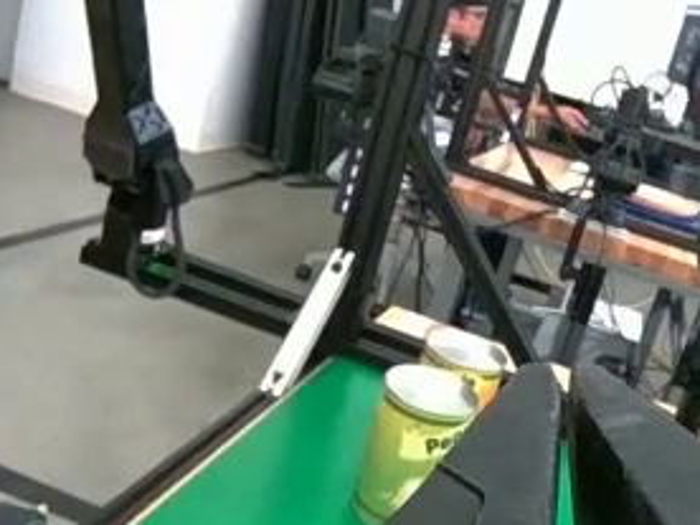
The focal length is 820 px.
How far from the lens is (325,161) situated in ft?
15.15

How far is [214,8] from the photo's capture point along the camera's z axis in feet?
13.97

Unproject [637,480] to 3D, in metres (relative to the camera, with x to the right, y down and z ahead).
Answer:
(0.025, 0.019, 0.069)

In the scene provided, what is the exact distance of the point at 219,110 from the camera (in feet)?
14.76

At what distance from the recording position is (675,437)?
78 millimetres

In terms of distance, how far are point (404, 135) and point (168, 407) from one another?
5.420 feet

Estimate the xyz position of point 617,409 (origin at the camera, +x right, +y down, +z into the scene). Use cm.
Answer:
(2.9, 1.6, 8.5)

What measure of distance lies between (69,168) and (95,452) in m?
2.29

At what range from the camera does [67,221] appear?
3327mm

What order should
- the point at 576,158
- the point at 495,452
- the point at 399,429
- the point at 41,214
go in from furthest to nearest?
the point at 41,214
the point at 576,158
the point at 399,429
the point at 495,452

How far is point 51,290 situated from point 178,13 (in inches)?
77.83

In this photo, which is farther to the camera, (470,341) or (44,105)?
(44,105)

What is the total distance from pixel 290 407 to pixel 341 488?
118 millimetres

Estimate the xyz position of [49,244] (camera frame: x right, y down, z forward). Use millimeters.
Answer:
(-1020, -61, 3094)

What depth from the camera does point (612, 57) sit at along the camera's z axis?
11.847ft

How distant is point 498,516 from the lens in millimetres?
65

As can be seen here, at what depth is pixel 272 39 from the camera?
453.1 cm

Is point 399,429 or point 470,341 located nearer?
point 399,429

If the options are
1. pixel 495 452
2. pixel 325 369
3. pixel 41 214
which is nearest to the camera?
pixel 495 452

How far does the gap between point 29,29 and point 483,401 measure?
454.8 centimetres

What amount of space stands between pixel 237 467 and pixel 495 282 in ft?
0.95

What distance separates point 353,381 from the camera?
775mm

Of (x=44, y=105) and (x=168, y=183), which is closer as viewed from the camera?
(x=168, y=183)
